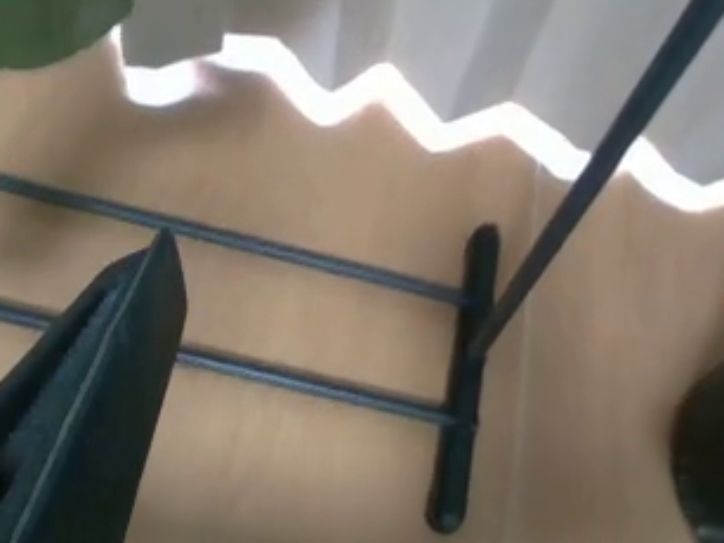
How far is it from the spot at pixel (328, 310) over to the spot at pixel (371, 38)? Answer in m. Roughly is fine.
0.38 m
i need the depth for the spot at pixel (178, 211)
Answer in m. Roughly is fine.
0.93 m
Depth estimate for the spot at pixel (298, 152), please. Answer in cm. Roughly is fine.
99 cm
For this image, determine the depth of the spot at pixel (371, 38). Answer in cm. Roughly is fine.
102 cm
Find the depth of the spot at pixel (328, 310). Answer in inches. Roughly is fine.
35 in
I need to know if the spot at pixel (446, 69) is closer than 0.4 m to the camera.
no
